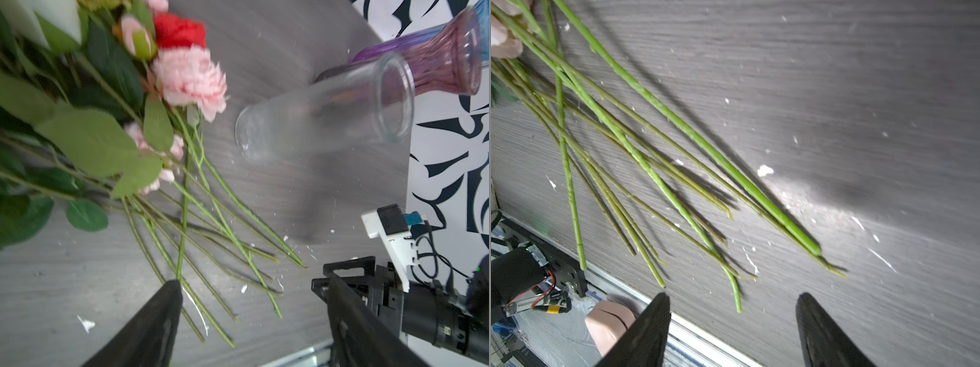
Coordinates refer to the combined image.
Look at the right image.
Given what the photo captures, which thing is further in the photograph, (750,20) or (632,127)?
(632,127)

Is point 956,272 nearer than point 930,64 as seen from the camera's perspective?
No

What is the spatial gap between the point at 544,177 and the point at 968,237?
0.398 meters

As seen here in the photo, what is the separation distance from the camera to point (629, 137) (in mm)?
179

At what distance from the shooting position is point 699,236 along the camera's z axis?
0.610 ft

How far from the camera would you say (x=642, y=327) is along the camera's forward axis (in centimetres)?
6.6

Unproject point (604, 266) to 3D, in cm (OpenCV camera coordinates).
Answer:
(-17.7, 10.6, 27.6)

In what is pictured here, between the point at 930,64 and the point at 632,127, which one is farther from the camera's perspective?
the point at 632,127

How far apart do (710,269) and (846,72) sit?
0.176 metres

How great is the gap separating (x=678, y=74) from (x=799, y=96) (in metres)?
0.082

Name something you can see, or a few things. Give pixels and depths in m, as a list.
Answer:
- small battery (526, 305): 0.307 m

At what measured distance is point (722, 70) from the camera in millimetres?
129

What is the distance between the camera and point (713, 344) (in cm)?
23.2

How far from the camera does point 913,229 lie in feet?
0.378

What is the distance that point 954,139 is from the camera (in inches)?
3.81

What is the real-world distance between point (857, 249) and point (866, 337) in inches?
2.77

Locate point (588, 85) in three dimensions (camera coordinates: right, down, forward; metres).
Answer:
(-0.115, -0.072, 0.161)

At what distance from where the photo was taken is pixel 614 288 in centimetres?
28.3
